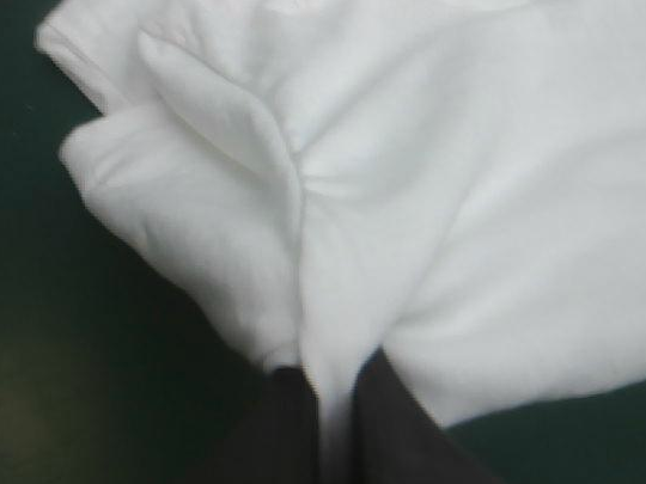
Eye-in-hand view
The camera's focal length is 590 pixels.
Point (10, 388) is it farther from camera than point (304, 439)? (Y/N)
Y

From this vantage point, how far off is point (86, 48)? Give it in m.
0.254

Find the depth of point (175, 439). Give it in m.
0.273

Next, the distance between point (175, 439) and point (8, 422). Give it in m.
0.071

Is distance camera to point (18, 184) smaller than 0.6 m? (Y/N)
Y

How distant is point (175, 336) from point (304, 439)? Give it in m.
0.204

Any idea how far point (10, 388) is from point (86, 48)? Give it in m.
0.152

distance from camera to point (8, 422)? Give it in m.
0.266

